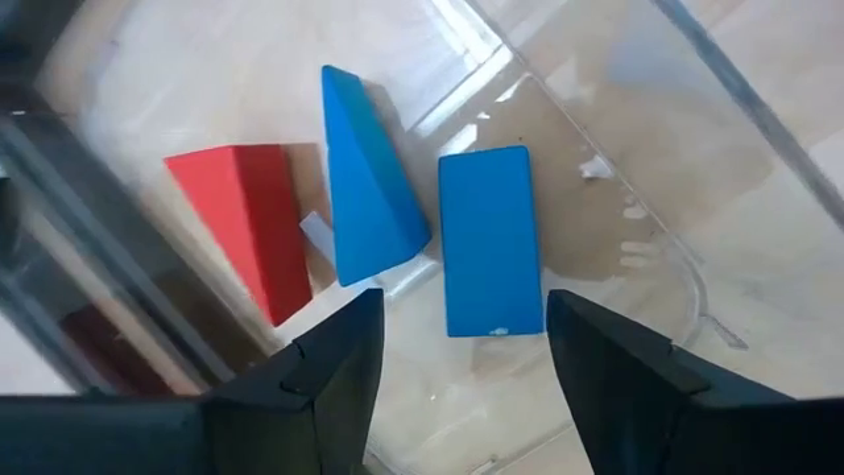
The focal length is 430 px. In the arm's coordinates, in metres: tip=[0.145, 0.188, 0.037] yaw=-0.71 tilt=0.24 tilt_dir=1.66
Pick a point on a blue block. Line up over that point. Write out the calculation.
Blue block: at (491, 244)
Going straight down, the gripper lands at: (471, 290)
Offset right in the image ≈ 0.005 m
Offset up in the image ≈ 0.014 m
Image right, in the arm's axes = (cos(yaw), sin(yaw)) = (cos(-0.71), sin(-0.71)) = (0.758, -0.652)
Image up, in the arm's axes = (-sin(yaw), cos(yaw)) = (0.652, 0.758)
Move = offset right × image right + offset up × image up = 0.005 × (0.758, -0.652) + 0.014 × (0.652, 0.758) = (0.013, 0.007) m
Goal = tip + move = (0.145, 0.188) + (0.013, 0.007) = (0.158, 0.195) m
Length of the move = √(0.013² + 0.007²) = 0.015 m
Already lined up (within 0.02 m)? 0.015 < 0.02, so yes
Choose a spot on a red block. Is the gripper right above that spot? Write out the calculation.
Red block: at (235, 182)
Going straight down, the gripper lands at: (471, 290)
Offset right in the image ≈ -0.073 m
Offset up in the image ≈ 0.033 m
Image right, in the arm's axes = (cos(yaw), sin(yaw)) = (cos(-0.71), sin(-0.71)) = (0.758, -0.652)
Image up, in the arm's axes = (-sin(yaw), cos(yaw)) = (0.652, 0.758)
Move = offset right × image right + offset up × image up = -0.073 × (0.758, -0.652) + 0.033 × (0.652, 0.758) = (-0.034, 0.073) m
Goal = tip + move = (0.145, 0.188) + (-0.034, 0.073) = (0.111, 0.261) m
Length of the move = √((-0.034)² + 0.073²) = 0.081 m
Lined up (within 0.02 m)? 0.081 ≥ 0.02, so no
